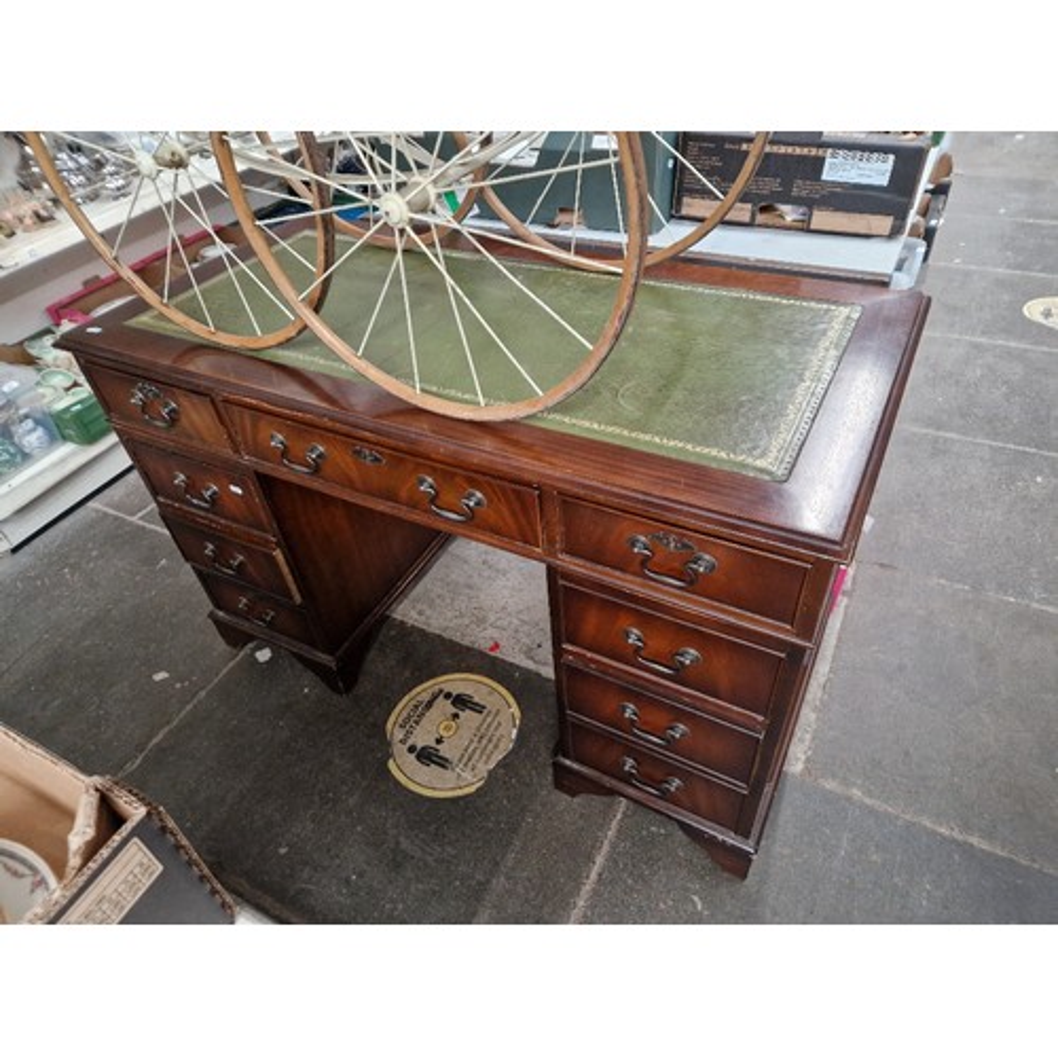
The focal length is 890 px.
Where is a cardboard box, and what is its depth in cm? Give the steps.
Pixel: (809, 180)
Endpoints: (676, 178), (921, 183)
Size in pixels = √((921 - 676)² + (183 - 178)²) = 245 px
Actual size ≈ 46.8 cm
Distance from the camera = focal length × actual size / size in pixels = 890 × 46.8 / 245 = 170.0 cm
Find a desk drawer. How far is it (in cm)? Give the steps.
Pixel: (392, 477)
Endpoints: (231, 422), (538, 523)
Size in pixels = √((538 - 231)² + (523 - 422)²) = 323 px
Actual size ≈ 44.3 cm
Distance from the camera = focal length × actual size / size in pixels = 890 × 44.3 / 323 = 122.1 cm
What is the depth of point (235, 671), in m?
1.917
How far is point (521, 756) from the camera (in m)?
1.709
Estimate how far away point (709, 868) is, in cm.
153.1
